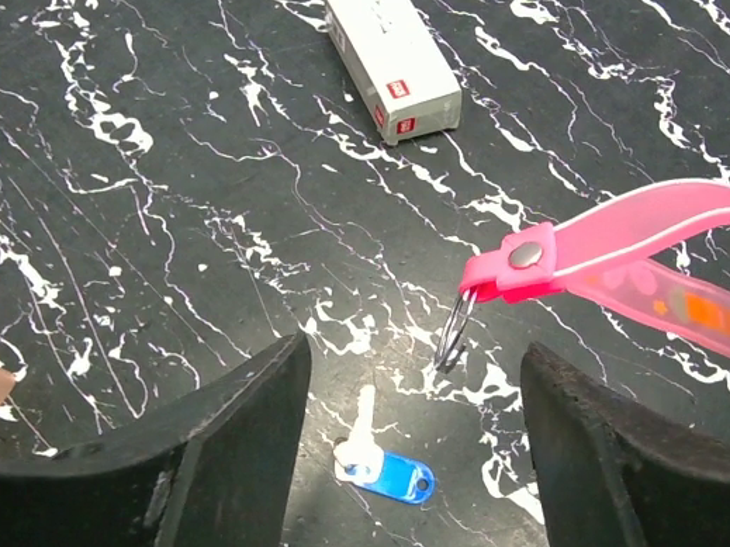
gripper pushed 10 centimetres where it points... still short of the small white box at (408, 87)?
=> yes
Where is the small white box left-right relative to the gripper fingers, and how far?
=> The side-to-side move that centers the gripper on the small white box is 0.7 centimetres to the left.
